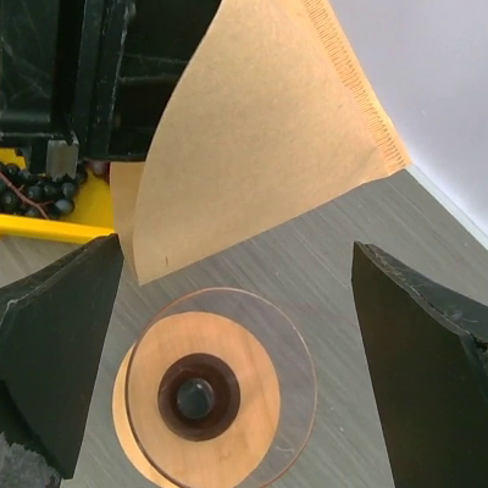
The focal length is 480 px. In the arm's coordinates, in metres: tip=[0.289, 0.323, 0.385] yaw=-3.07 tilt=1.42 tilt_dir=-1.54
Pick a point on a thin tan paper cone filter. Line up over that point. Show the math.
Thin tan paper cone filter: pixel (273, 127)
Going straight down, the gripper lands at: (157, 378)
Error right in the image ≈ 0.003 m
Error up in the image ≈ 0.024 m
Image right, in the arm's axes = (cos(yaw), sin(yaw)) = (cos(-3.07), sin(-3.07)) = (-0.997, -0.072)
Image up, in the arm's axes = (-sin(yaw), cos(yaw)) = (0.072, -0.997)
Move = error right · image right + error up · image up = 0.003 · (-0.997, -0.072) + 0.024 · (0.072, -0.997) = (-0.001, -0.024) m
Target = tip + move = (0.289, 0.323) + (-0.001, -0.024) = (0.288, 0.299) m
Length of the move = √((-0.001)² + (-0.024)²) = 0.024 m
Lined up before moving (within 0.02 m)? 0.024 ≥ 0.02, so no
